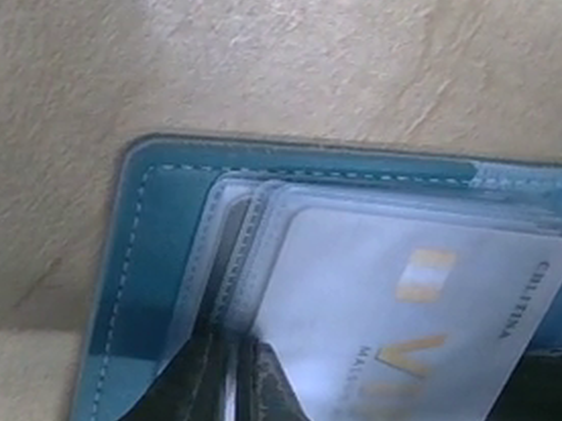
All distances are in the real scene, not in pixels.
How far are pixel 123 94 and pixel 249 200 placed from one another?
27 mm

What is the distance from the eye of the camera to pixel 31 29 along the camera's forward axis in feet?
0.359

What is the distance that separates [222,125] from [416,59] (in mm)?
31

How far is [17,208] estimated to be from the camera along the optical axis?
0.414 ft

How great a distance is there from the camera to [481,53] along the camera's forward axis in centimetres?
13.4

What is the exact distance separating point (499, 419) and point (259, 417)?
3.51 inches

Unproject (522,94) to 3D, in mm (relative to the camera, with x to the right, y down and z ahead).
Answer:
(39, -19, 142)

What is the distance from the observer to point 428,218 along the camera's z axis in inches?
5.73

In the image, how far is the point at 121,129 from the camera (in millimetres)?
123

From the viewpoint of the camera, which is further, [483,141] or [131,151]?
[483,141]

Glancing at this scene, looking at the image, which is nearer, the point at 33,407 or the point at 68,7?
the point at 68,7

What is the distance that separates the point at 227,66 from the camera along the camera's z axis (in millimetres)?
122

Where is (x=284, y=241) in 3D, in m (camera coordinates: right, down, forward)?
(0.000, 0.005, 0.140)

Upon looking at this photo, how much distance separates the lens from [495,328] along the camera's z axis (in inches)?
6.50

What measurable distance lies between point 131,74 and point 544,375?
0.330 ft

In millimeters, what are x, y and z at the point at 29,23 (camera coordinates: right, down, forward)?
(-31, -23, 109)

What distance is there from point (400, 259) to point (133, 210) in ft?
0.152

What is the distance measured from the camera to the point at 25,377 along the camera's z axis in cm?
14.9

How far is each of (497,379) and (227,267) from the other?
0.066 metres

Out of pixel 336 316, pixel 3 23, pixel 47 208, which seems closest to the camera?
pixel 3 23

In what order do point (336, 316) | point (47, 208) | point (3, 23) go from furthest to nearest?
point (336, 316) → point (47, 208) → point (3, 23)

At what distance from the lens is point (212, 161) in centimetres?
13.0

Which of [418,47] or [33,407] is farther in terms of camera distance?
[33,407]
